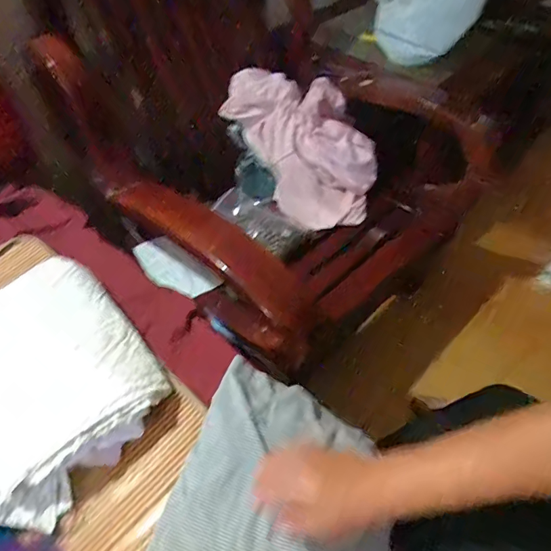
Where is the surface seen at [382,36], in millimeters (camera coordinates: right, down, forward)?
(281, -630, 1187)

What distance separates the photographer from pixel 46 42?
2.610 ft

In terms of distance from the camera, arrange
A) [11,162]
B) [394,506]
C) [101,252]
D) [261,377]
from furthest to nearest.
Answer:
[11,162]
[101,252]
[261,377]
[394,506]

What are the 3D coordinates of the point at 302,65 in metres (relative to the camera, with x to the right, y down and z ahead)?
(0.073, -0.558, 1.200)

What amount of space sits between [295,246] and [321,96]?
15.49 inches

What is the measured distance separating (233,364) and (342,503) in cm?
25.6

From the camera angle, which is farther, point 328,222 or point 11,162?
point 328,222

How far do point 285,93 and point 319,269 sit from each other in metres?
0.444

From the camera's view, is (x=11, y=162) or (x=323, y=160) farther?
(x=323, y=160)

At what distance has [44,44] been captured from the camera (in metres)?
0.795

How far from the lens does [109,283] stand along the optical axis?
78.3 cm

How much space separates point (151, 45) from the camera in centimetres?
100.1

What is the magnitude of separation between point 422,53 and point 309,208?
0.500m

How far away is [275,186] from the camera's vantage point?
110.1 centimetres

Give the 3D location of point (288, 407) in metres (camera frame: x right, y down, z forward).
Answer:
(0.018, 0.184, 0.629)

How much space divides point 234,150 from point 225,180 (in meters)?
0.080

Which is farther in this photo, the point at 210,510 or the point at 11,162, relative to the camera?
the point at 11,162

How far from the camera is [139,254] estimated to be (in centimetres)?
95.8

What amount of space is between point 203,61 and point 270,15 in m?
0.245

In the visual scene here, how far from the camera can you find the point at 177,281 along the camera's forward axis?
0.940m

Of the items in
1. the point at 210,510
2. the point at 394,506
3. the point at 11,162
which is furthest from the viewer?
the point at 11,162

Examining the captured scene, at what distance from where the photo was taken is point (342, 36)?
131.8 cm

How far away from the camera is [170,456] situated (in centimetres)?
58.9
